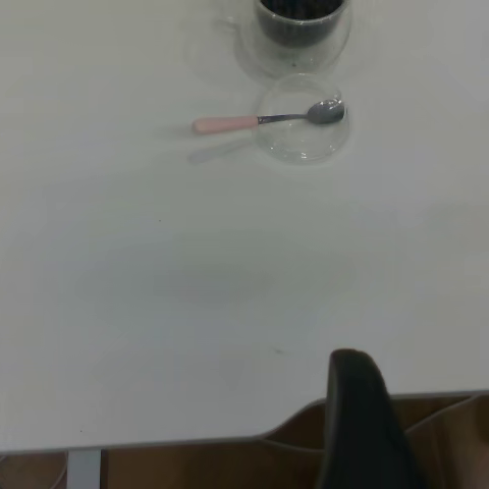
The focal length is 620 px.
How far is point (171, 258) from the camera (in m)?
0.504
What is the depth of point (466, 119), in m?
0.561
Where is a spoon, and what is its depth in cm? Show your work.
Position in the image: (328, 111)
Opposite edges: (195, 131), (344, 109)
Apparent size = sqrt((344 - 195)^2 + (131 - 109)^2) = 151 px
Real size: about 13.4 cm
Depth = focal length * real size / apparent size = 620 * 13.4 / 151 = 55.0 cm
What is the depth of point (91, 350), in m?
0.471
